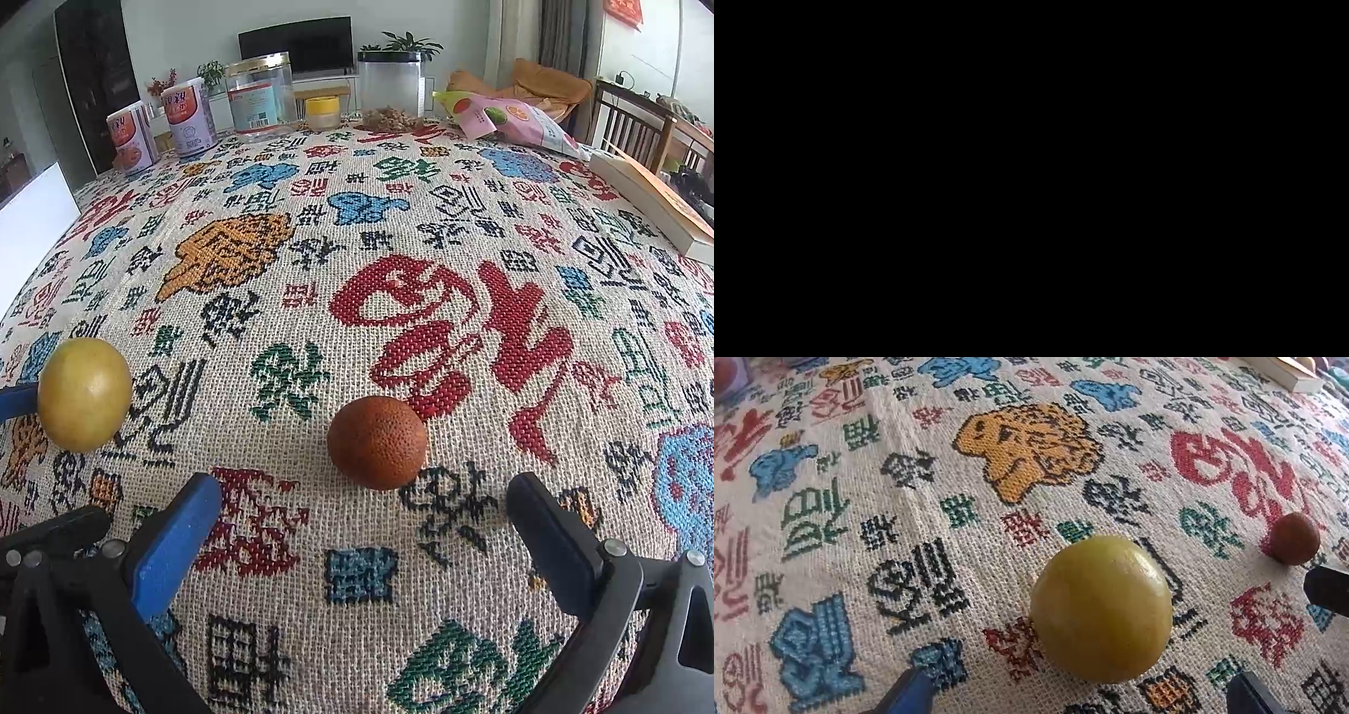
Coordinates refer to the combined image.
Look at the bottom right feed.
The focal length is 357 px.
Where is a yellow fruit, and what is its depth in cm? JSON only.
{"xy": [1101, 609], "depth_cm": 10.9}
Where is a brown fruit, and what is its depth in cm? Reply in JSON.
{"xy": [1294, 540], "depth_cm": 17.7}
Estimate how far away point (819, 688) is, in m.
0.113
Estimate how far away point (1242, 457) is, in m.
0.254
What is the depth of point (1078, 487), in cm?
19.9
